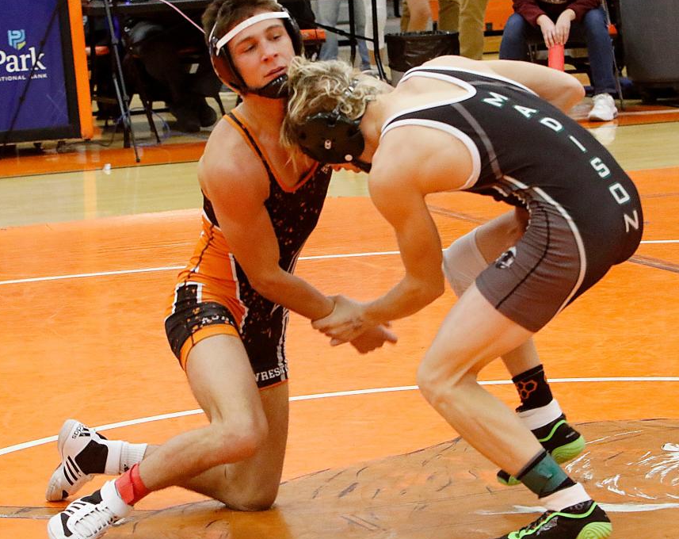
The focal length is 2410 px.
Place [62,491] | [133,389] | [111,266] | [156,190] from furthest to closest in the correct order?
[156,190]
[111,266]
[133,389]
[62,491]

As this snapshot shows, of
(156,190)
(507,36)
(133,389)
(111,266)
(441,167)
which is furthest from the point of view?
(507,36)

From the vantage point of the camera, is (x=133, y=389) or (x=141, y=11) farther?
(x=141, y=11)

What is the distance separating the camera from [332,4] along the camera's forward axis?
2270 cm

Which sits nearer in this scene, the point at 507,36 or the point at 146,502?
the point at 146,502

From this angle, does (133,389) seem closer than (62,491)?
No

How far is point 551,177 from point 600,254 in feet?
0.68

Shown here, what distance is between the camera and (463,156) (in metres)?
5.35

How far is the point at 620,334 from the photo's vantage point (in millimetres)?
8923

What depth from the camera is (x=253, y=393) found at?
607 cm

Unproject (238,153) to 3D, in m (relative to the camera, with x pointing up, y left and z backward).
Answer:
(0.30, 0.26, -6.14)

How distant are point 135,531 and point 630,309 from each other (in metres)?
3.79

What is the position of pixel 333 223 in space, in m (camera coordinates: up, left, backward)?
(0.26, 0.03, -13.30)

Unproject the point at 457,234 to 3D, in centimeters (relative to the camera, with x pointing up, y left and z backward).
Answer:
(18, -59, -1210)

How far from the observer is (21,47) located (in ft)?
57.8

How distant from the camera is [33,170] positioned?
1764cm

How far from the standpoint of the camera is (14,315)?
10264 millimetres

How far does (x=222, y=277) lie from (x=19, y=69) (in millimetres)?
11432

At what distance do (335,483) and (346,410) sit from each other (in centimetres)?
107

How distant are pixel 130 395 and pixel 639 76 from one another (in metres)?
12.9

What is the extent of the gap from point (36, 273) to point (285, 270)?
5.16 m

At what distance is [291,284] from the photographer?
631cm

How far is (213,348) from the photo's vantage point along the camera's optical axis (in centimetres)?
618
